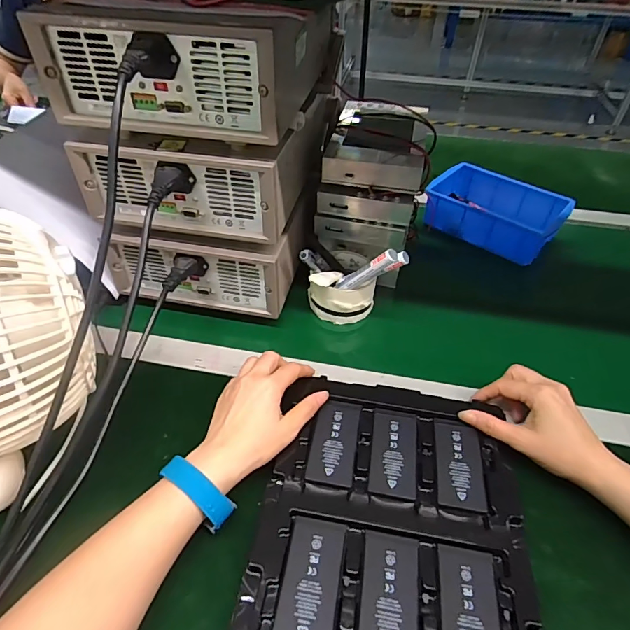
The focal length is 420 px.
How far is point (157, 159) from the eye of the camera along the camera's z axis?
0.405 m

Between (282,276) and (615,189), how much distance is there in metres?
0.714

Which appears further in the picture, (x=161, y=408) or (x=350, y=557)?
(x=161, y=408)

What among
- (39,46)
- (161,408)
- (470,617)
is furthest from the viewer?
(161,408)

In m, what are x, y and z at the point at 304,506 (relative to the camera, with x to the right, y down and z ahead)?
(-0.009, 0.165, 0.361)

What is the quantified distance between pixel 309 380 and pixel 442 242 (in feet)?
1.300

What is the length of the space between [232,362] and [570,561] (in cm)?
36.7

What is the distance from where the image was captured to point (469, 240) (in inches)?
25.82

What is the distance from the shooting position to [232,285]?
49.9 cm

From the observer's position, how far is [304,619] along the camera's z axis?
30.4cm

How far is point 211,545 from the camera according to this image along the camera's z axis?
0.338 metres

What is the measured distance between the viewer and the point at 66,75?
36.5cm

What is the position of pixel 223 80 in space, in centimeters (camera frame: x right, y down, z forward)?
(-7.6, -19.4, 34.7)

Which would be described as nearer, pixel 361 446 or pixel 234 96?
pixel 234 96

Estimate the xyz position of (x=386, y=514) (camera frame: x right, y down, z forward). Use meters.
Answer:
(0.061, 0.172, 0.362)

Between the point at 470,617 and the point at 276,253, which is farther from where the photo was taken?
the point at 276,253

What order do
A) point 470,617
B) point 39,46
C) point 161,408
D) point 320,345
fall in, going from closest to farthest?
point 470,617 < point 39,46 < point 161,408 < point 320,345

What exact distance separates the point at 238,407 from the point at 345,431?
109 millimetres

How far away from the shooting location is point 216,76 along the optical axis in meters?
0.346

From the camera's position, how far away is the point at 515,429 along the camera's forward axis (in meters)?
0.390

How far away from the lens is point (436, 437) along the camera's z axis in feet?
1.343

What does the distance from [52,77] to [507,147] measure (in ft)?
2.753

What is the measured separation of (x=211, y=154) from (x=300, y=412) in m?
0.265
